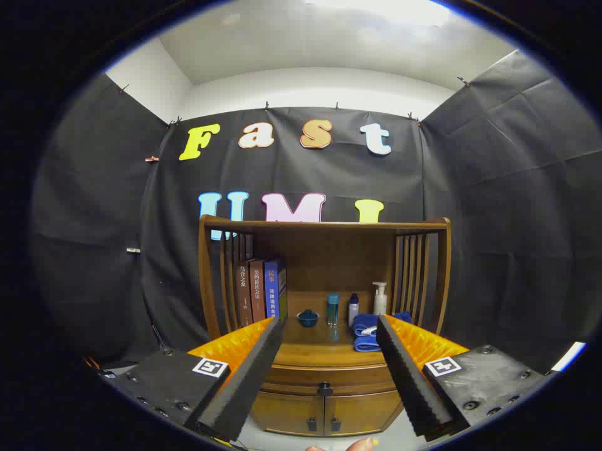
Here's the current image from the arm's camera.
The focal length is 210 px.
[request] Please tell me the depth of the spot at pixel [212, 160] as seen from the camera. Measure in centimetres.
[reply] 118.1 centimetres
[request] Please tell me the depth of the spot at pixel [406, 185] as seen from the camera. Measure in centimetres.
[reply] 107.5 centimetres
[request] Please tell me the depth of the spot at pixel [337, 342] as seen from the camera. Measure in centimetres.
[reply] 49.4 centimetres
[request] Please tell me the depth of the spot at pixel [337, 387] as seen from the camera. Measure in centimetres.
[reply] 34.6 centimetres
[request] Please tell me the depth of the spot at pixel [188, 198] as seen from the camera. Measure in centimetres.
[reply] 114.5 centimetres
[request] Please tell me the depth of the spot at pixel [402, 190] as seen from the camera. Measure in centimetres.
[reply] 106.5 centimetres
